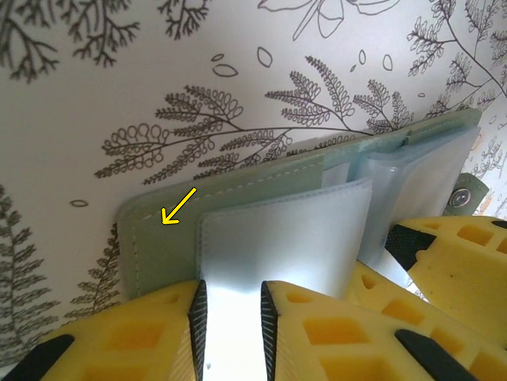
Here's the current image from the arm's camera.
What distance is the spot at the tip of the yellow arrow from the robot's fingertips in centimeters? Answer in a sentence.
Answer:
The distance from the fingertips to the spot at the tip of the yellow arrow is 3.1 cm.
